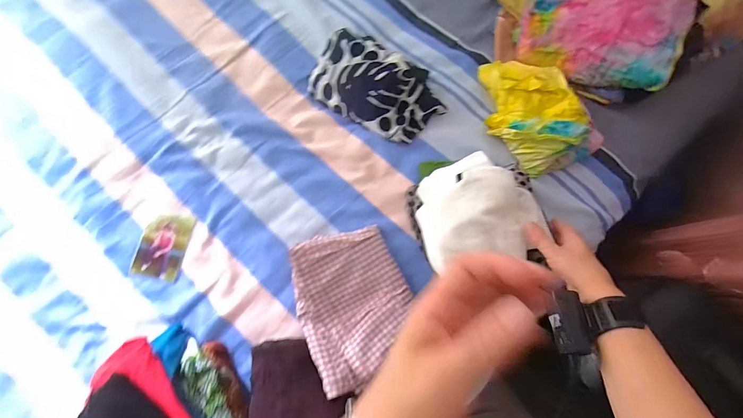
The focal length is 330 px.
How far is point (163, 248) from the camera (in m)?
0.625
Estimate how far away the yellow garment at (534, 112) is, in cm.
60.9
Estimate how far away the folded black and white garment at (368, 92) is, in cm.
65.7
